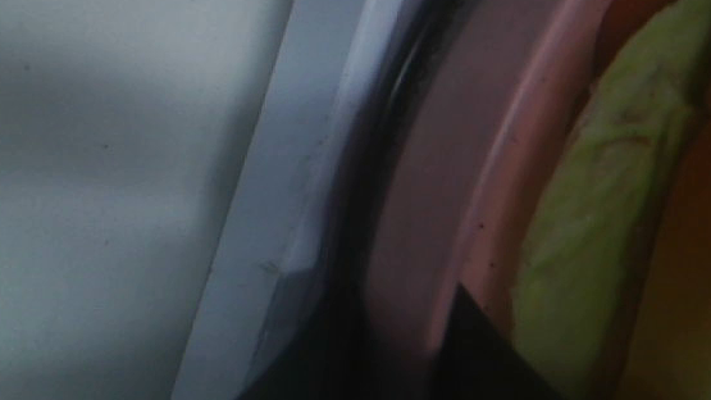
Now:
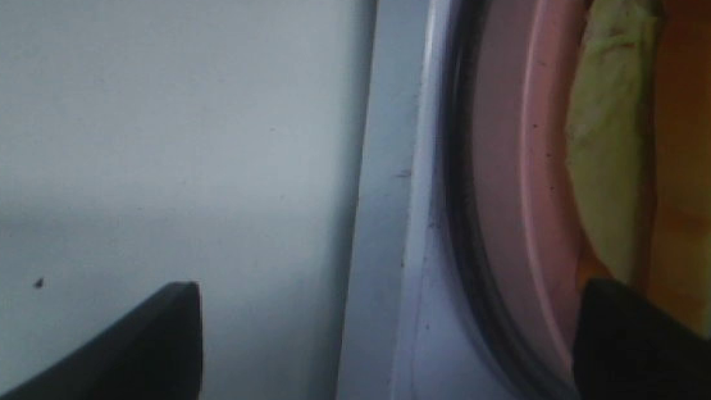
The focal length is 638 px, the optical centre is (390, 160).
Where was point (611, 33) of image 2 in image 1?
[621, 120]
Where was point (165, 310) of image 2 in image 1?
on the gripper
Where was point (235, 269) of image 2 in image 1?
[20, 328]
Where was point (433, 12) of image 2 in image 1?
[360, 39]
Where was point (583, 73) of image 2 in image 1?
[567, 169]
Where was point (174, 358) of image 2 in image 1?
on the gripper
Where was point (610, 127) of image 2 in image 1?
[587, 249]
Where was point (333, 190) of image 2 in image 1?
[197, 232]
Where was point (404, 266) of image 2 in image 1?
out of view
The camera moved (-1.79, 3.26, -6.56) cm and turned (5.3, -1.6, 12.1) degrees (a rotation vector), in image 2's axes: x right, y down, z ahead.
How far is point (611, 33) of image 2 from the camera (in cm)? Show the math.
Same point in image 1: (621, 120)
Lens distortion: small
Corrected for the turn = (621, 120) rotated by (-5.3, 1.6, -12.1) degrees = (633, 129)
Parallax in y = 129 - 33 = 96 px
Pixels from centre = 129 - 160 = -31 px
Depth = (focal length × move down - pixels from centre × move ahead) / parallax = (638 × 3.26 - (-31) × (-6.56)) / 96 = (2079.88 - 203.36) / 96 = 1876.52 / 96 = 19.5 cm
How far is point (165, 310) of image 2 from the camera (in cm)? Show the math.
Same point in image 1: it moves with the camera, so can't triangulate
Estimated depth ≈ 10.1 cm
